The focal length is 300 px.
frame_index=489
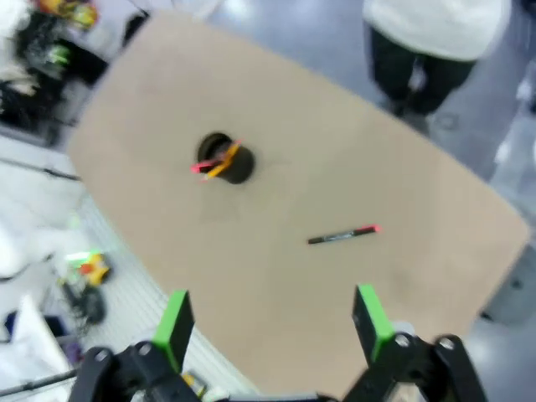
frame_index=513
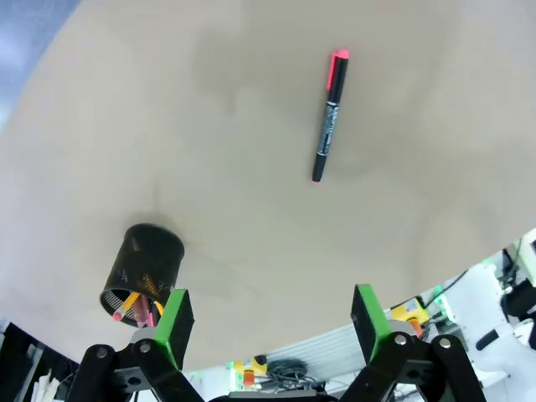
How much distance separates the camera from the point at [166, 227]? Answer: 355 millimetres
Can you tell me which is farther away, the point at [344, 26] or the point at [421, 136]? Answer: The point at [421, 136]
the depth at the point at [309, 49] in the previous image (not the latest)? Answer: 1615 millimetres
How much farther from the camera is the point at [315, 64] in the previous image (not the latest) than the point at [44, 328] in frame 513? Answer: 1027 millimetres
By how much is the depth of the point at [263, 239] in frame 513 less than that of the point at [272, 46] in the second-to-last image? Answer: 1346 millimetres
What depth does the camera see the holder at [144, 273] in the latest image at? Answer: 299 millimetres
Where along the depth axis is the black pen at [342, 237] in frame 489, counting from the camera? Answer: 538 millimetres
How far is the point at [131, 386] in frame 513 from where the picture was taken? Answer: 87 millimetres
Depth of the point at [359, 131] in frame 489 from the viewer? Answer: 554 millimetres
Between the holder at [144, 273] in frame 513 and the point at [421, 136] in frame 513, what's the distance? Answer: 324 millimetres
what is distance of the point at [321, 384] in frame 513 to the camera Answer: 1052 millimetres
